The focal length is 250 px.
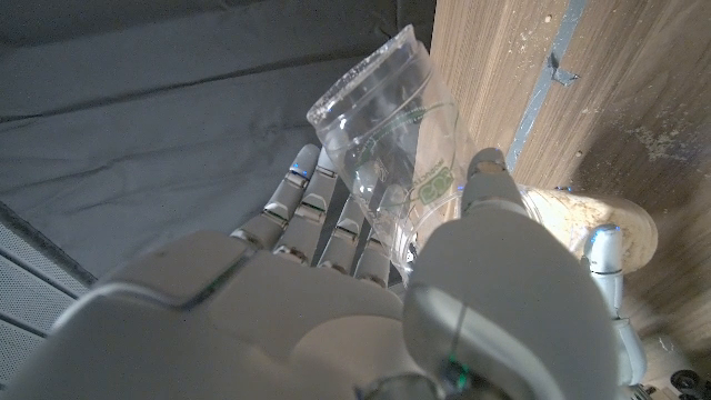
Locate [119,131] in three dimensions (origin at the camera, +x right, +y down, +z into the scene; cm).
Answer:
(-42.1, -12.5, 43.2)

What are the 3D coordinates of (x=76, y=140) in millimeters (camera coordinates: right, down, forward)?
(-484, -108, 421)

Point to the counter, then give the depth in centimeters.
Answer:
[622,100], 23.6 centimeters

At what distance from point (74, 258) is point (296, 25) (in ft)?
2.188

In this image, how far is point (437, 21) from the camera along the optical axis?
46.4cm

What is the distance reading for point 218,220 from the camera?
600 mm

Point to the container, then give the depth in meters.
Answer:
(382, 140), 0.103 meters

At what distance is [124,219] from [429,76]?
68.7 centimetres

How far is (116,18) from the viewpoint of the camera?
350 millimetres

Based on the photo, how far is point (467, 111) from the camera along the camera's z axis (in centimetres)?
44.5

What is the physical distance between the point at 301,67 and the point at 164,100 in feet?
0.785

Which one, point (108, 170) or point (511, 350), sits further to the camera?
point (108, 170)

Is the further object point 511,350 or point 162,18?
point 162,18

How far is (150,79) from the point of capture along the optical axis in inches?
15.80

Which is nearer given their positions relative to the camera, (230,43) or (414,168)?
(414,168)

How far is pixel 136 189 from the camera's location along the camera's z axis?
1.633ft

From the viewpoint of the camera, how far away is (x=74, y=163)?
0.441 meters

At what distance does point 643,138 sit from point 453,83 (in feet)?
0.961

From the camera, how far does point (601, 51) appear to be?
243mm
